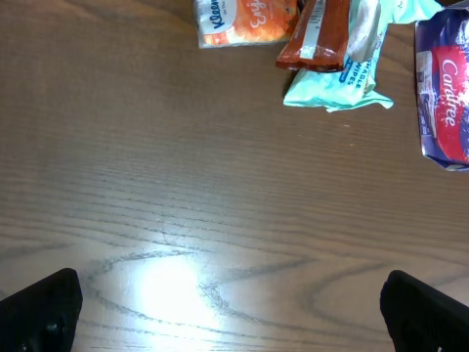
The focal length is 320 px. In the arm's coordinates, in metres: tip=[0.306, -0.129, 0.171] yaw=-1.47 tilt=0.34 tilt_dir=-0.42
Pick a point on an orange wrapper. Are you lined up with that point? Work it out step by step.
Orange wrapper: pixel (238, 22)
Where the gripper would land: (191, 181)
Offset right in the picture: about 0.032 m
Offset up in the picture: about 0.118 m
Picture right, in the arm's axes = (cos(yaw), sin(yaw)) = (cos(-1.47), sin(-1.47)) = (0.101, -0.995)
Picture up, in the arm's axes = (-sin(yaw), cos(yaw)) = (0.995, 0.101)
Move = offset right * picture right + offset up * picture up = 0.032 * (0.101, -0.995) + 0.118 * (0.995, 0.101) = (0.121, -0.020) m
Target = tip + move = (0.306, -0.129) + (0.121, -0.020) = (0.427, -0.149) m
Length of the move = sqrt(0.121^2 + (-0.020)^2) = 0.123 m
Lined up (within 0.02 m)? 0.123 >= 0.02, so no
